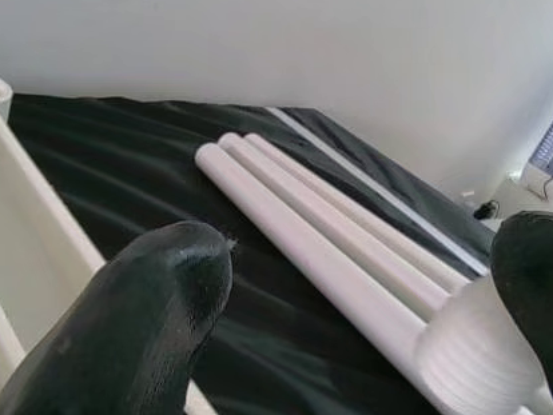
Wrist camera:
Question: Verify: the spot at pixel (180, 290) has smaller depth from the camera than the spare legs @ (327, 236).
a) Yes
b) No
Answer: a)

